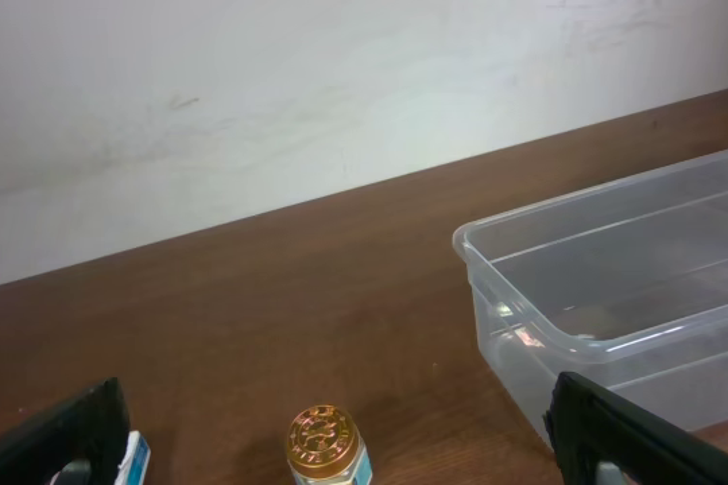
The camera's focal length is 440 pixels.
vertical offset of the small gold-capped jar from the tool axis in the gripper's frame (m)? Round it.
0.12 m down
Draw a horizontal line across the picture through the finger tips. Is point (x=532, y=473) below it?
yes
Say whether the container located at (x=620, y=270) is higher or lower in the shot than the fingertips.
higher
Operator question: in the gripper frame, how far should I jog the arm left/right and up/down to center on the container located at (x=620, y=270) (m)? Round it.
0.22 m right / 0.10 m down
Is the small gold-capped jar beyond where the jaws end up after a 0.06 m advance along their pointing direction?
yes
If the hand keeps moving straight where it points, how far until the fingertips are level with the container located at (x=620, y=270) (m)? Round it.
roughly 0.22 m
